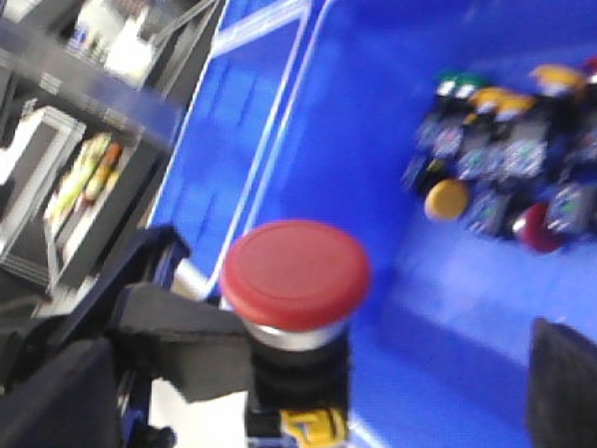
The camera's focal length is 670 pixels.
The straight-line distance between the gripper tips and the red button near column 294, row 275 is 5.0 cm.
